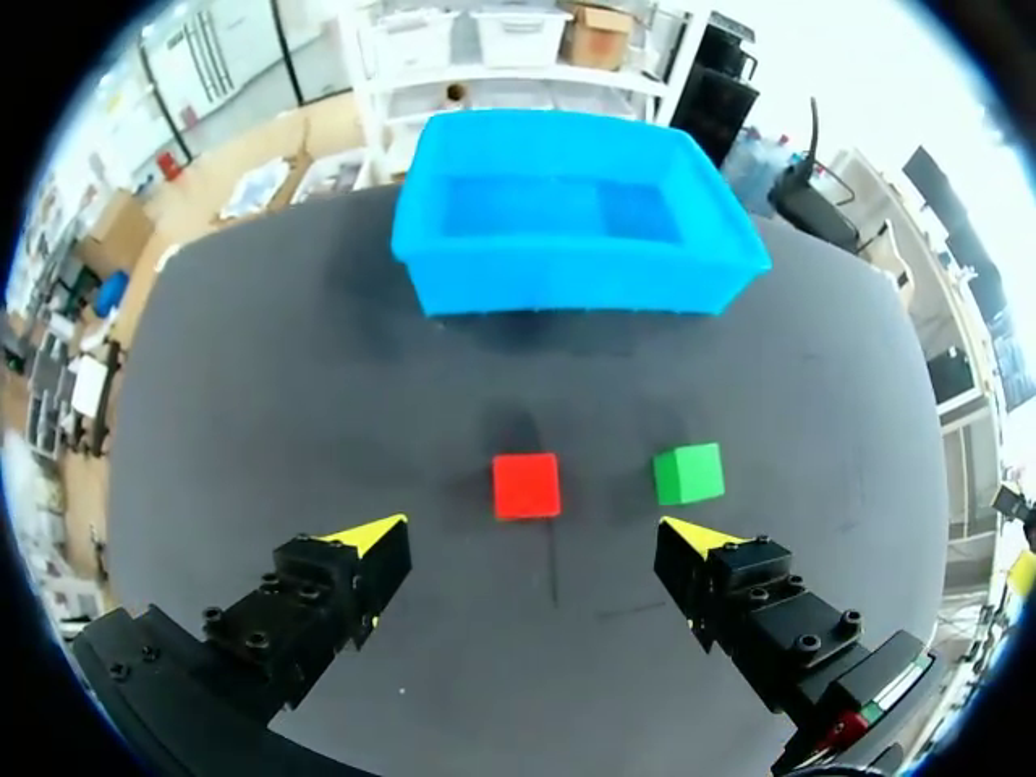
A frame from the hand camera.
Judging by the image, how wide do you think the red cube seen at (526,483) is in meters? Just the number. 0.032
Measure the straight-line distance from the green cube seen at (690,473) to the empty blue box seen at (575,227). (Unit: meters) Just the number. 0.202
